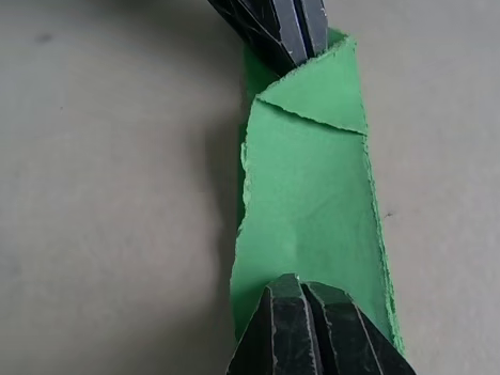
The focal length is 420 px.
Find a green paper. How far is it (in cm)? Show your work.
Location: (310, 224)
Endpoints: (241, 211), (374, 190)
Span in pixels = √((374 - 241)² + (211 - 190)²) = 135 px
Actual span ≈ 3.9 cm
Depth = focal length · actual span / span in pixels = 420 · 3.9 / 135 = 12.1 cm
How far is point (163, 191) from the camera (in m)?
0.118
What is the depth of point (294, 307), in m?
0.077
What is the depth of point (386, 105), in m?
0.135
